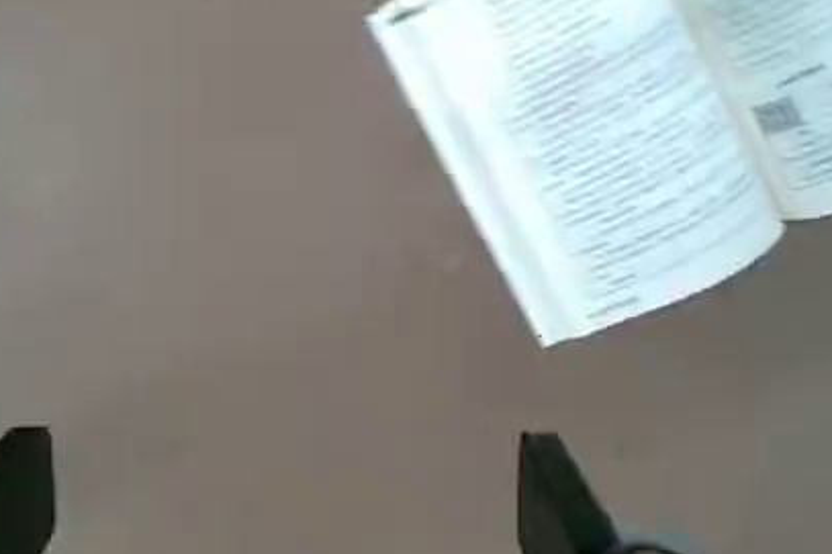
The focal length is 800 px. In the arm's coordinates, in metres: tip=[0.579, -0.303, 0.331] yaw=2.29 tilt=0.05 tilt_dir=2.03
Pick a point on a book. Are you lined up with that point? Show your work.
Book: pixel (722, 50)
Spot straight below the gripper: (303, 192)
Error right in the image ≈ 0.247 m
Error up in the image ≈ 0.085 m
Image right, in the arm's axes = (cos(yaw), sin(yaw)) = (cos(2.29), sin(2.29)) = (-0.659, 0.752)
Image up, in the arm's axes = (-sin(yaw), cos(yaw)) = (-0.752, -0.659)
Move = error right × image right + error up × image up = 0.247 × (-0.659, 0.752) + 0.085 × (-0.752, -0.659) = (-0.227, 0.130) m
New position = tip + move = (0.579, -0.303) + (-0.227, 0.130) = (0.352, -0.173) m
Distance to move = √((-0.227)² + 0.130²) = 0.262 m
Lined up (within 0.02 m)? 0.262 ≥ 0.02, so no
